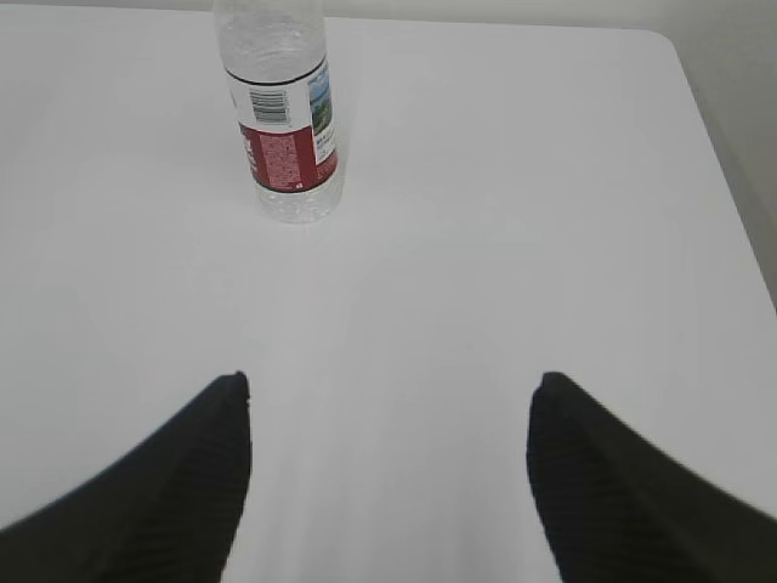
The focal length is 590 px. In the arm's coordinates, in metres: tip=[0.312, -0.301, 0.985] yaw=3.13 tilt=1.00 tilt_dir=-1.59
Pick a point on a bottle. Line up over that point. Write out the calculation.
Bottle: pixel (282, 115)
Where the gripper would land: (372, 547)
Error right in the image ≈ -0.056 m
Error up in the image ≈ 0.230 m
Image right, in the arm's axes = (cos(yaw), sin(yaw)) = (cos(3.13), sin(3.13)) = (-1.000, 0.012)
Image up, in the arm's axes = (-sin(yaw), cos(yaw)) = (-0.012, -1.000)
Move = error right × image right + error up × image up = -0.056 × (-1.000, 0.012) + 0.230 × (-0.012, -1.000) = (0.053, -0.231) m
New position = tip + move = (0.312, -0.301) + (0.053, -0.231) = (0.365, -0.532) m
Length of the move = √(0.053² + (-0.231)²) = 0.237 m
Lined up before moving (within 0.02 m)? 0.237 ≥ 0.02, so no
